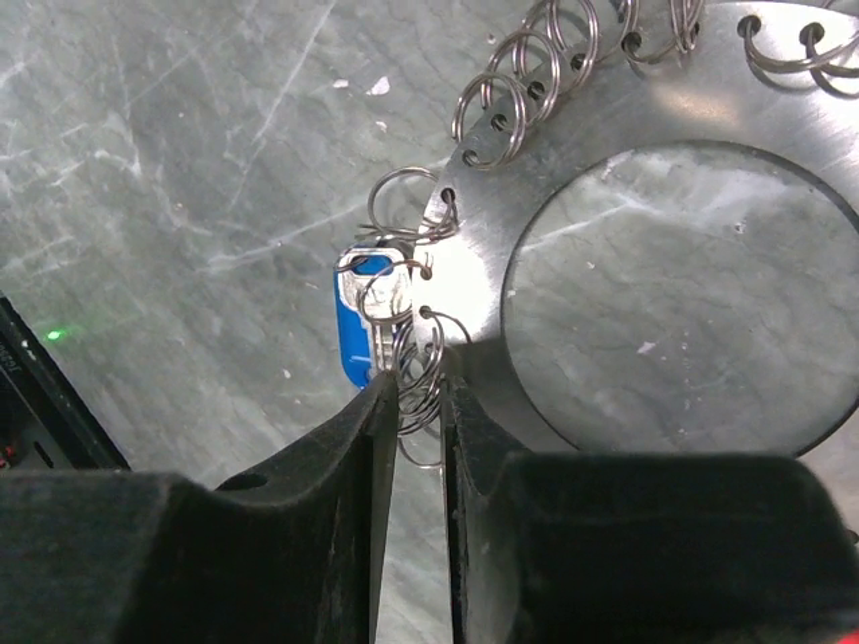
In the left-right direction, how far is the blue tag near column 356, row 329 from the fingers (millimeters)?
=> left by 23
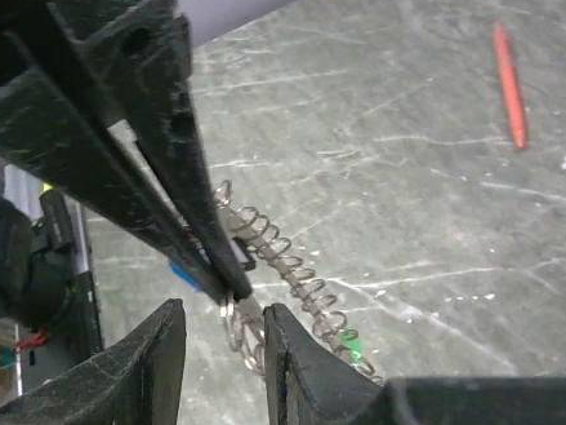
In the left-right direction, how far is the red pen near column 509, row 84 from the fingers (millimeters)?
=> right by 244
